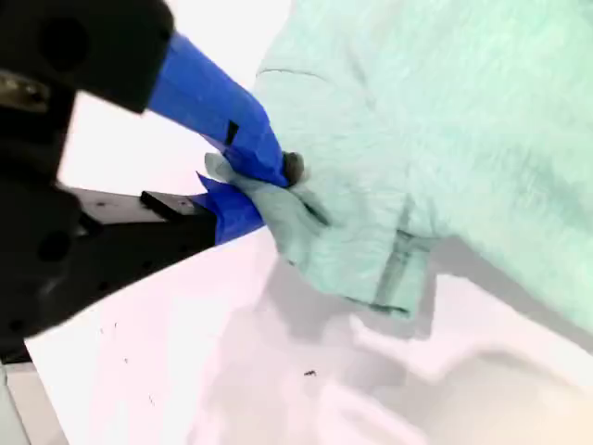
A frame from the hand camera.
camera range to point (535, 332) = 9 cm
